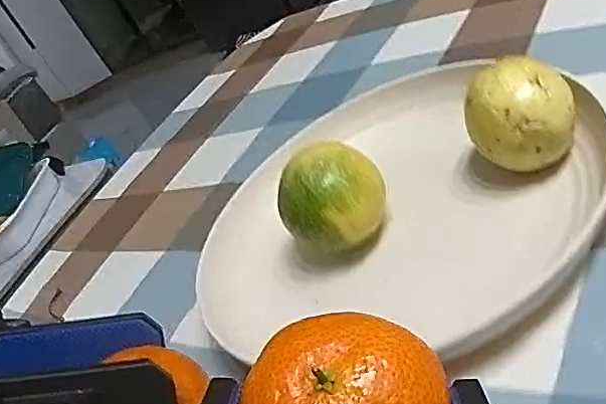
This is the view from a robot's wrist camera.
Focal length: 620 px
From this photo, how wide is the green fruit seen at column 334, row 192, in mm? Maybe 47 millimeters.
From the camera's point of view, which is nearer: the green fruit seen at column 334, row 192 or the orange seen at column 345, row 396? The closer one is the orange.
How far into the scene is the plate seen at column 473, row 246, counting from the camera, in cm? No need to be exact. Approximately 25 centimeters.
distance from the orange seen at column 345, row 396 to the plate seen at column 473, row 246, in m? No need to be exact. Estimated: 0.16 meters.
